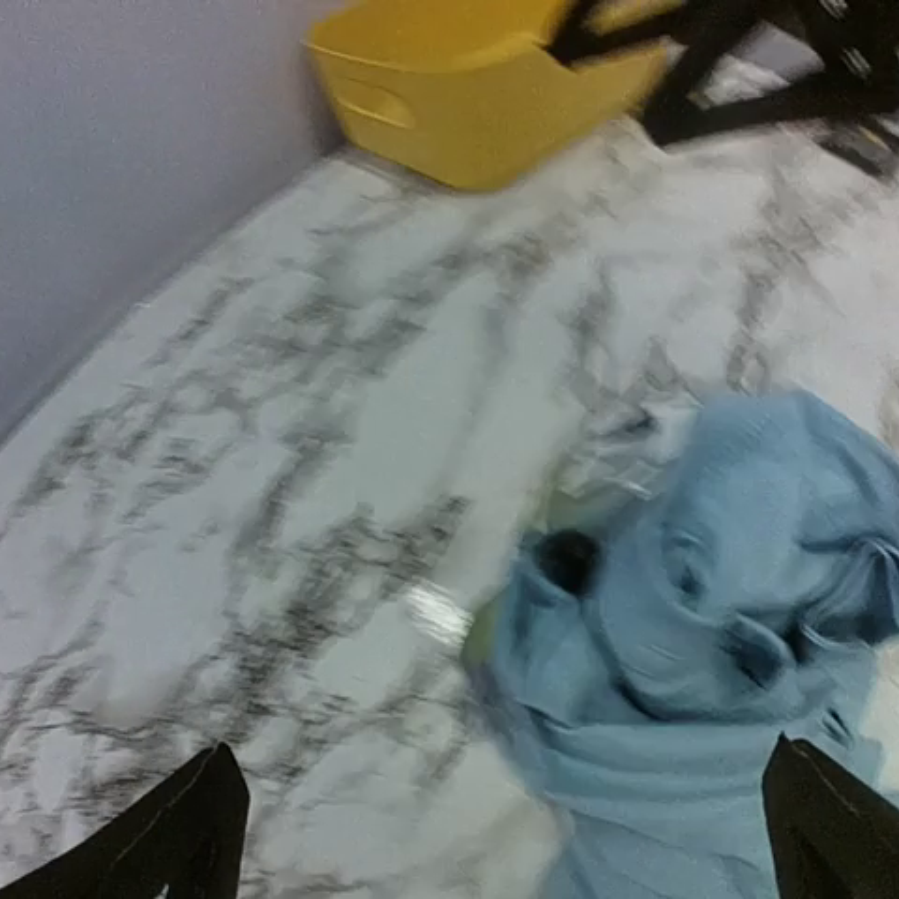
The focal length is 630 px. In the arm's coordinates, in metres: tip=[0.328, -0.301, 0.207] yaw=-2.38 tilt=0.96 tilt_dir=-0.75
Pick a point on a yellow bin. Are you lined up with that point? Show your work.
Yellow bin: at (446, 88)
Going straight down, the gripper lands at: (540, 795)
Gap right in the picture ≈ -0.040 m
Gap up in the picture ≈ 0.394 m
Picture right, in the arm's axes = (cos(yaw), sin(yaw)) = (cos(-2.38), sin(-2.38)) = (-0.724, -0.690)
Picture up, in the arm's axes = (-sin(yaw), cos(yaw)) = (0.690, -0.724)
Move = gap right · picture right + gap up · picture up = -0.040 · (-0.724, -0.690) + 0.394 · (0.690, -0.724) = (0.301, -0.258) m
Goal = tip + move = (0.328, -0.301) + (0.301, -0.258) = (0.629, -0.559) m
Length of the move = √(0.301² + (-0.258)²) = 0.396 m
Lined up (within 0.02 m)? 0.396 ≥ 0.02, so no
